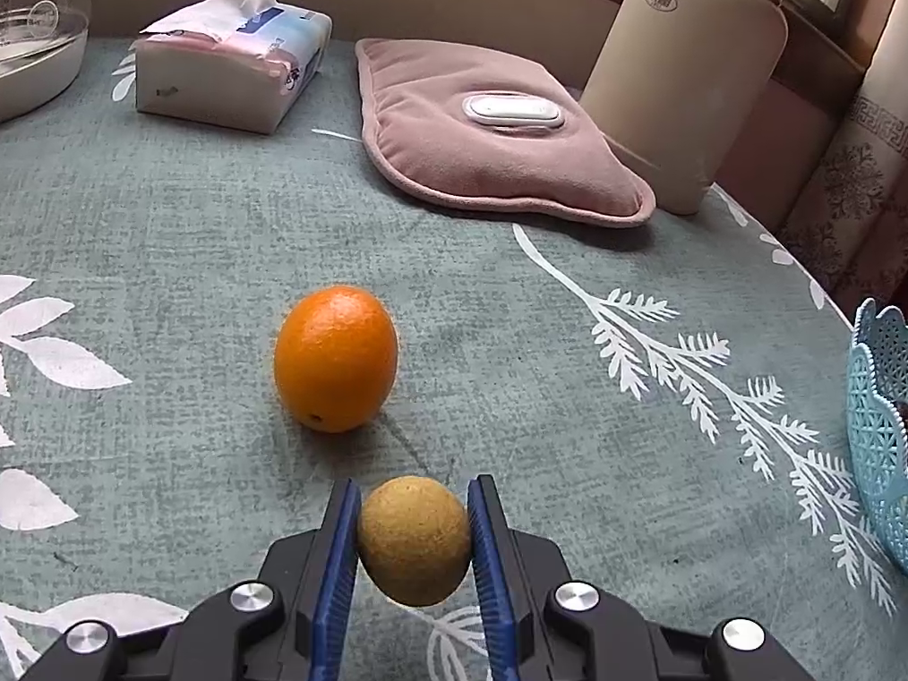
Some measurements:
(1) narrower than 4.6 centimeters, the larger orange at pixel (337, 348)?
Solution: yes
